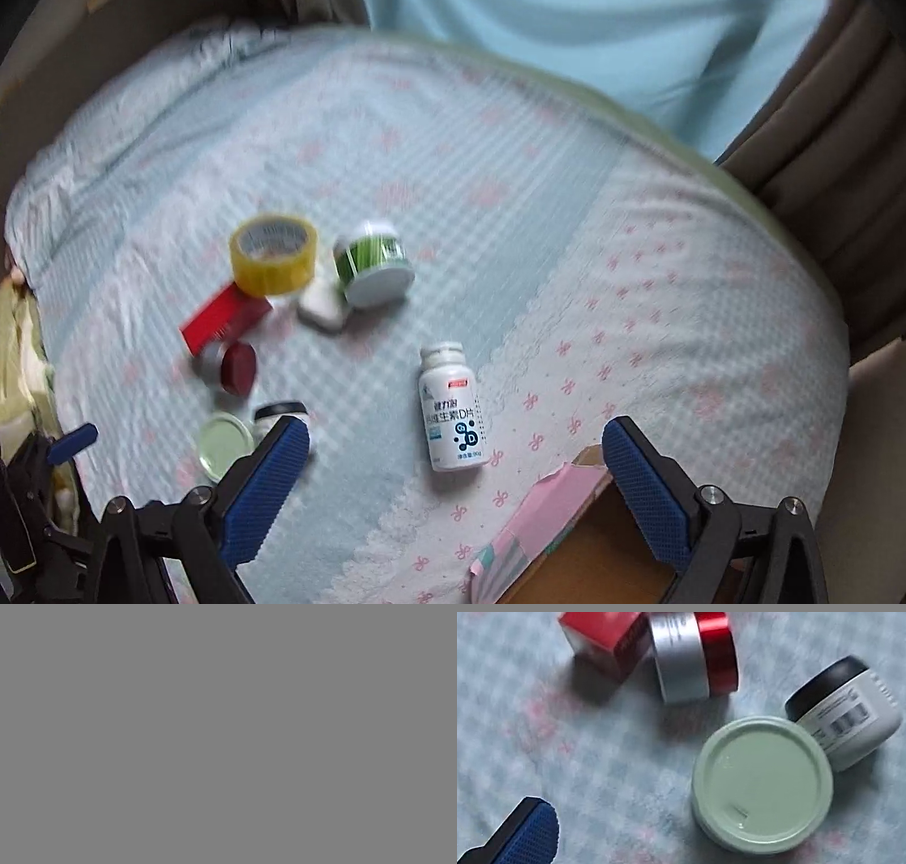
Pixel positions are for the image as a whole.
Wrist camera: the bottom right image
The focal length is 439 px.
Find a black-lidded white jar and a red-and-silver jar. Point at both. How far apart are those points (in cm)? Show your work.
Black-lidded white jar: at (845, 707), depth ≈ 21.1 cm
Red-and-silver jar: at (693, 655), depth ≈ 21.8 cm
Gap across the image ≈ 8.0 cm
Depth gap = 21.8 − 21.1 = 0.7 cm
Total distance = √(gap across the image² + depth gap²) = √(8.0² + 0.7²) = 8.0 cm
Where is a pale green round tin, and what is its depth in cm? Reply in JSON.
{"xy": [762, 785], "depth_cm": 20.6}
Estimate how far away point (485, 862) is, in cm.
7.9
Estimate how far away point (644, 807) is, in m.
0.222
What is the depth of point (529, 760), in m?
0.226
